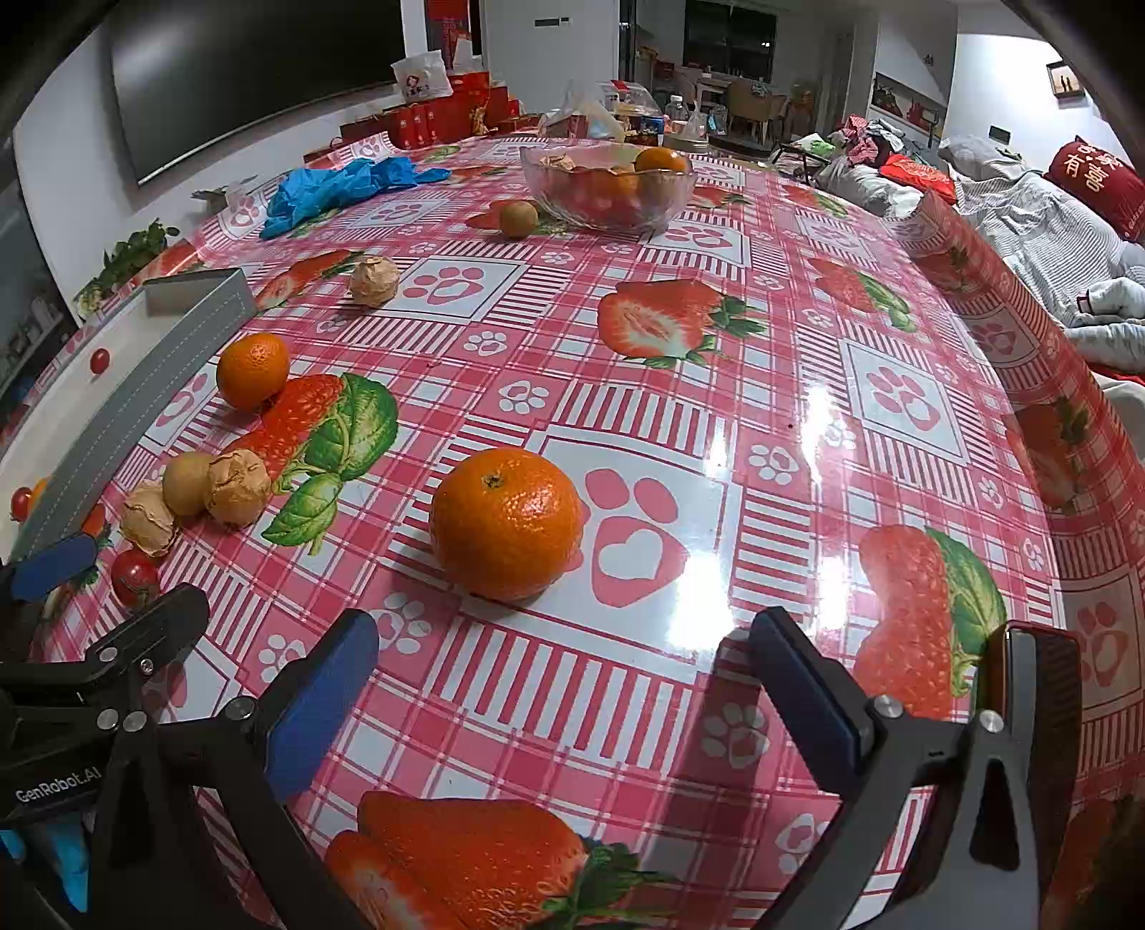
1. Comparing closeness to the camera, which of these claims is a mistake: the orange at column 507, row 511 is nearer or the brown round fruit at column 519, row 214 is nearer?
The brown round fruit is nearer
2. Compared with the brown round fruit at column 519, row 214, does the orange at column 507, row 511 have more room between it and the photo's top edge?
Yes
